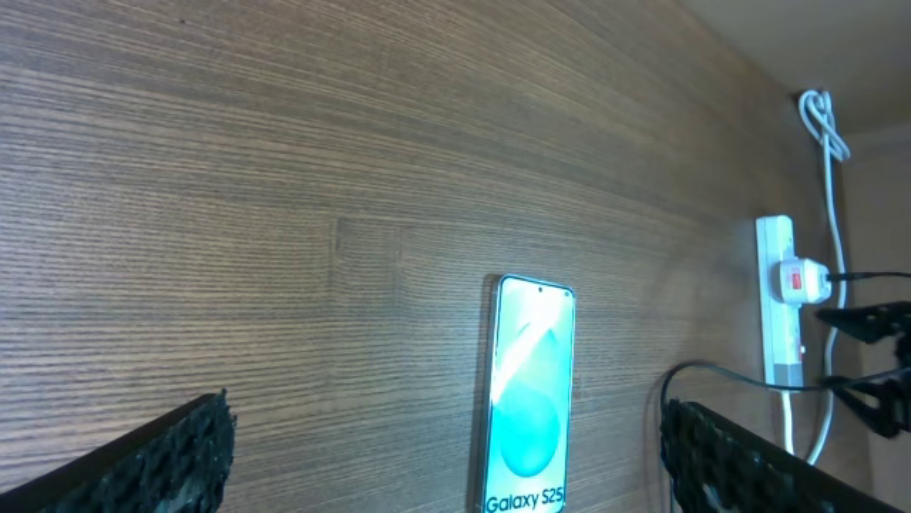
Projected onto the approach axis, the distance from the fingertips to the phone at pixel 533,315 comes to 18cm.
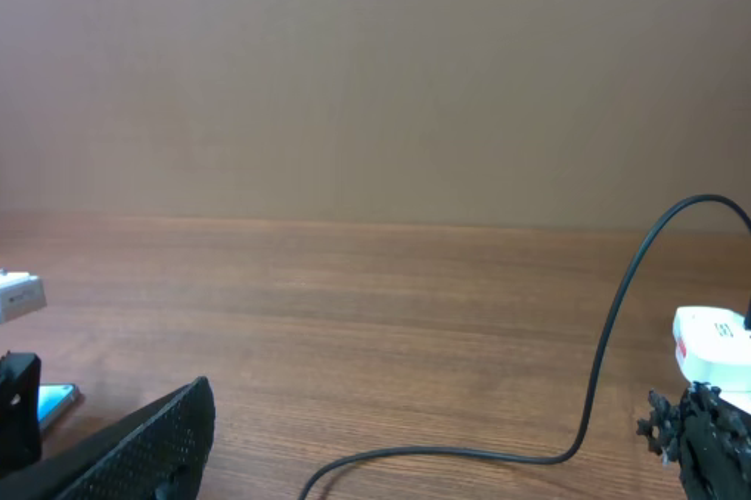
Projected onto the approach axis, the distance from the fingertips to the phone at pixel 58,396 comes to 20cm.
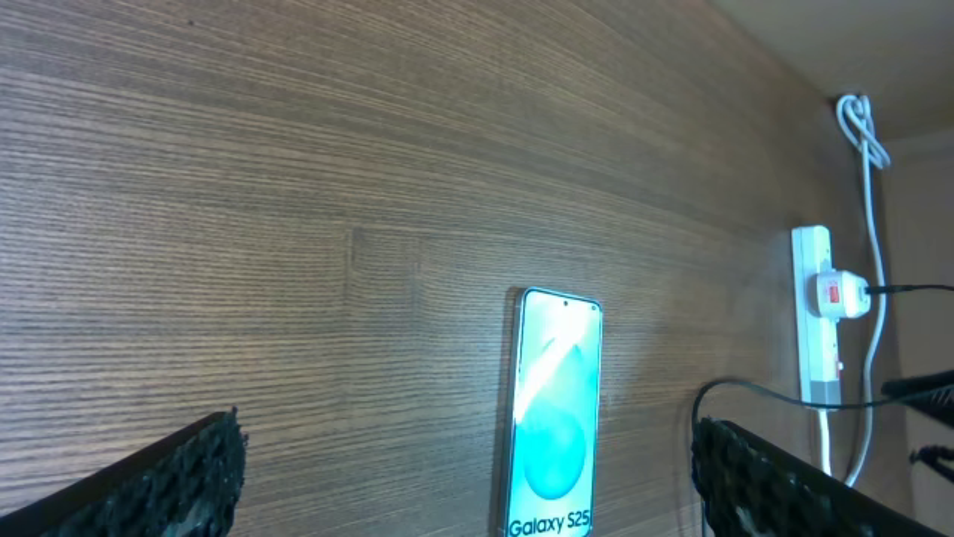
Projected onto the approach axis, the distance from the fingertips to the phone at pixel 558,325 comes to 18cm.
